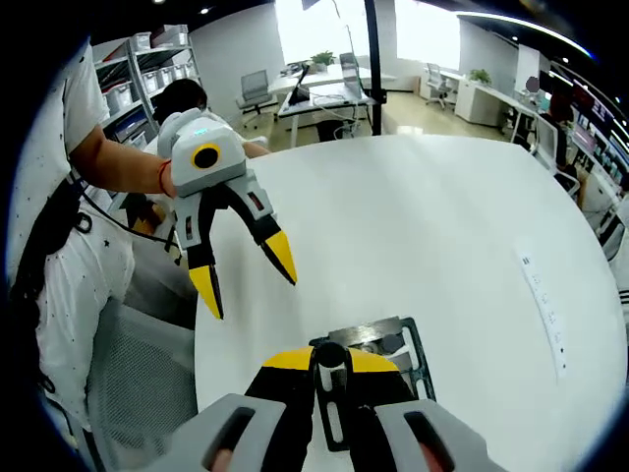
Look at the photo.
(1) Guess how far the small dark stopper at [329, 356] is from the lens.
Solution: 0.119 m
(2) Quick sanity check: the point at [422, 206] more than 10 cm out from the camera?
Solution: Yes
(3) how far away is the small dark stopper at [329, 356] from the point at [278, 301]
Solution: 0.181 m
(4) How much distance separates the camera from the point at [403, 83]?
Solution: 3.095 m
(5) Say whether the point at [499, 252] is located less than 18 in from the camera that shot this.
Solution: Yes
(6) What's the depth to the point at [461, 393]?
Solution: 0.175 m
